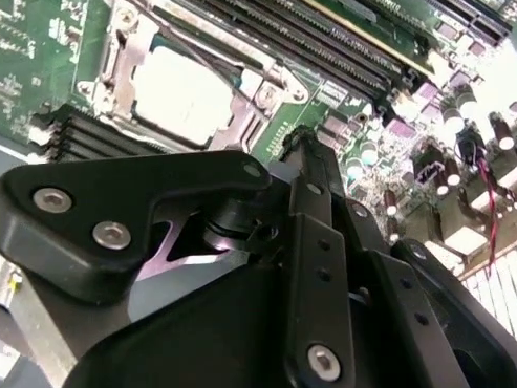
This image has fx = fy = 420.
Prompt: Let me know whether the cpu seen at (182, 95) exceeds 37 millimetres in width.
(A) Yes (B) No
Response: (A)

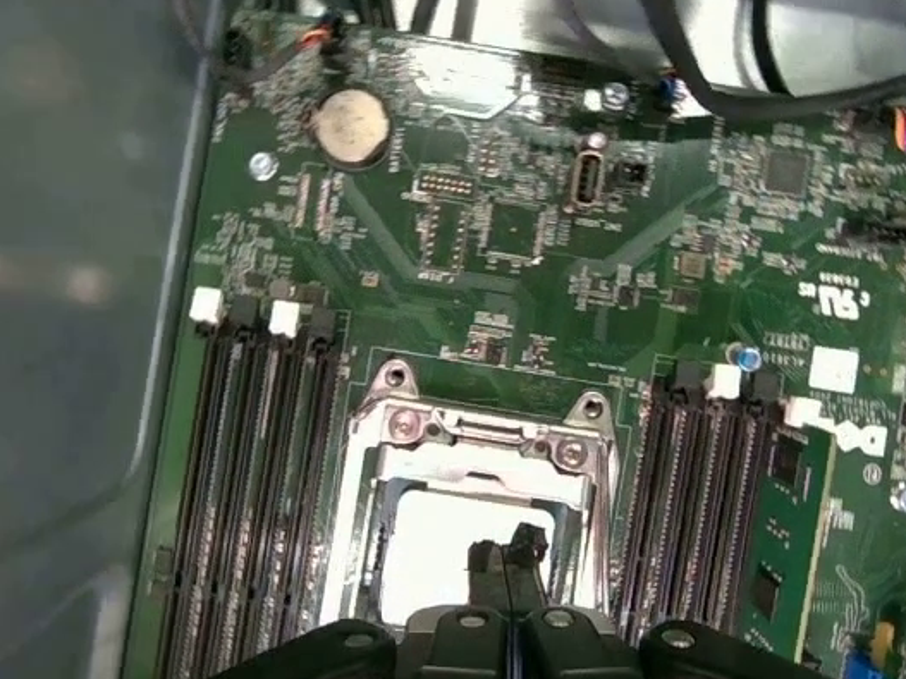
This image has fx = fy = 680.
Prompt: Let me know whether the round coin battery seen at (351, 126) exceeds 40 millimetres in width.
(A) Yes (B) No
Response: (B)

